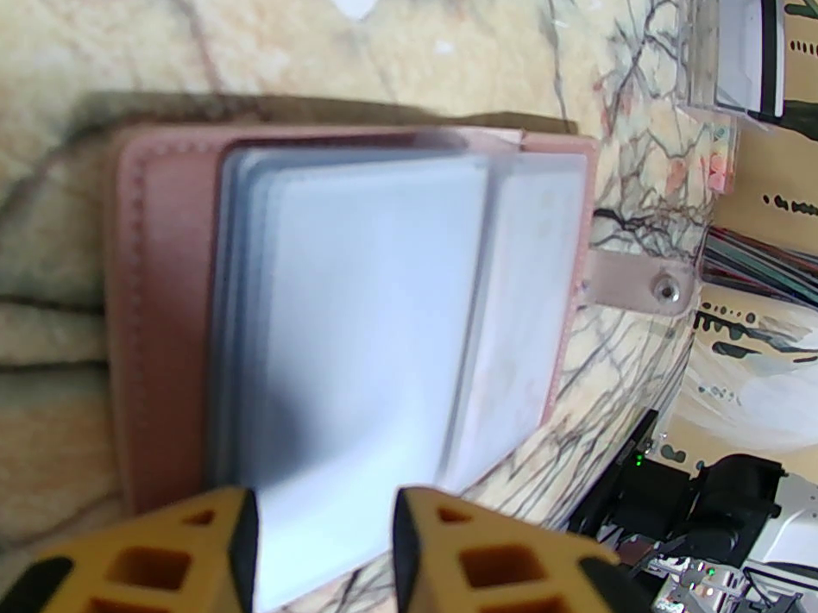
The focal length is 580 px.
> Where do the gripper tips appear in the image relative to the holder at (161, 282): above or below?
below
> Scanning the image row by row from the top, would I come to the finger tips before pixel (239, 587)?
yes
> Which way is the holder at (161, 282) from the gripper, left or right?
left
